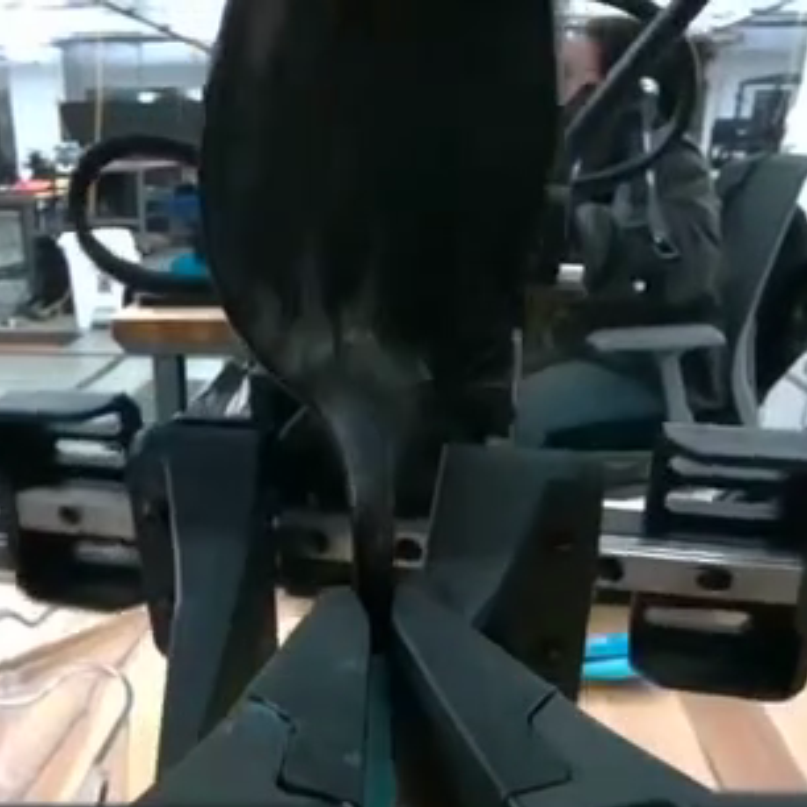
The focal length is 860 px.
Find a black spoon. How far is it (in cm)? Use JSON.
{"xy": [367, 238], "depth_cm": 10.2}
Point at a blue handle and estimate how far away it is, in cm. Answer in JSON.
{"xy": [367, 570], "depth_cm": 11.1}
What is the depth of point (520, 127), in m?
0.097
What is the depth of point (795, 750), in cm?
43.2
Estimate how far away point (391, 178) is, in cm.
10.0
